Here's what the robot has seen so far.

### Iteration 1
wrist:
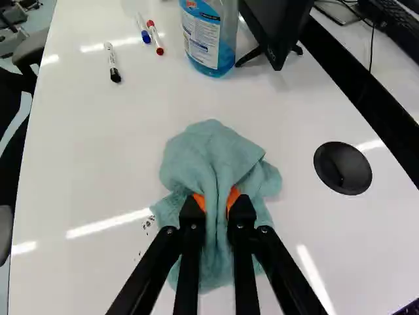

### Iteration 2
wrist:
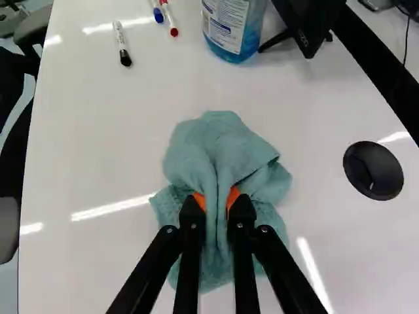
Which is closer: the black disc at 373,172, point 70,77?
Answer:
the black disc at 373,172
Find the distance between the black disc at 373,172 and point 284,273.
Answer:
9.2 inches
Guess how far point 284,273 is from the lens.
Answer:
3.6 inches
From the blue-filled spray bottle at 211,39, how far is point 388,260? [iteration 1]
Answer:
16.3 inches
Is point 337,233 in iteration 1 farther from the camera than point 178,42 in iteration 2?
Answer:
no
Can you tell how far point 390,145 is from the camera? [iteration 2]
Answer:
9.3 inches
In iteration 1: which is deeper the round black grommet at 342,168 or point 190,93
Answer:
point 190,93
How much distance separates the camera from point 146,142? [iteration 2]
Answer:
9.5 inches
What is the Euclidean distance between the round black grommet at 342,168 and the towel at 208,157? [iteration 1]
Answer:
8.8 inches
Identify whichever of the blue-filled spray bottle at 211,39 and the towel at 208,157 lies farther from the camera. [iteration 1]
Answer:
the blue-filled spray bottle
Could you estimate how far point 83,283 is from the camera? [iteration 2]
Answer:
7.2 inches
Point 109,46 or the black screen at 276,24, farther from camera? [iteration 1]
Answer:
point 109,46
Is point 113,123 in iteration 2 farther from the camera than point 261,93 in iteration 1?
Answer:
no
